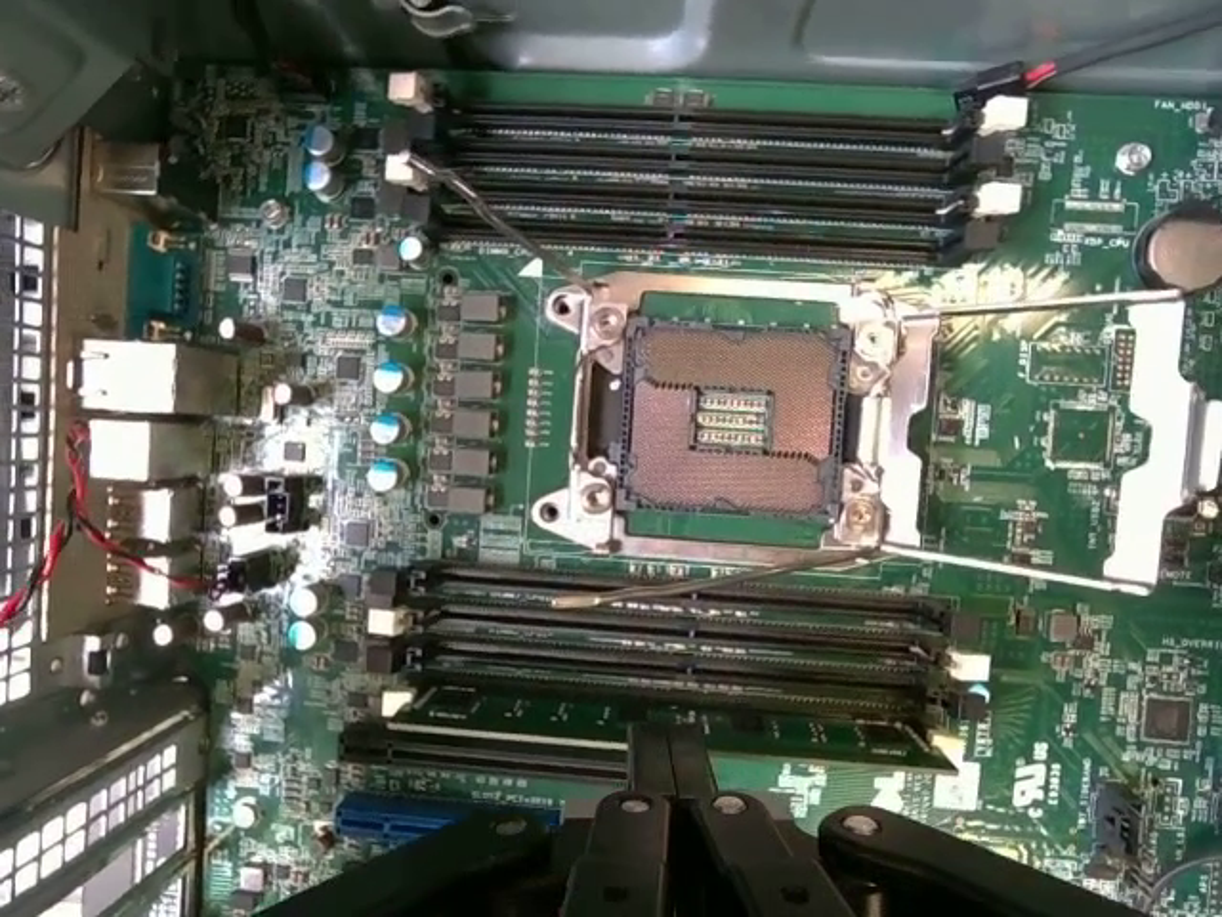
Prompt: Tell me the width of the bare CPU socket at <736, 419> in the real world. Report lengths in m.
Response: 0.057 m

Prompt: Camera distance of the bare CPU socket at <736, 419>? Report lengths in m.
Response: 0.202 m

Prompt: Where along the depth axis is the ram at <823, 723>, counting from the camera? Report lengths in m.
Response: 0.195 m

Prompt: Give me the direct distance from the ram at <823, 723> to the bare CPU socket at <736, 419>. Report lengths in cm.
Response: 8.3 cm

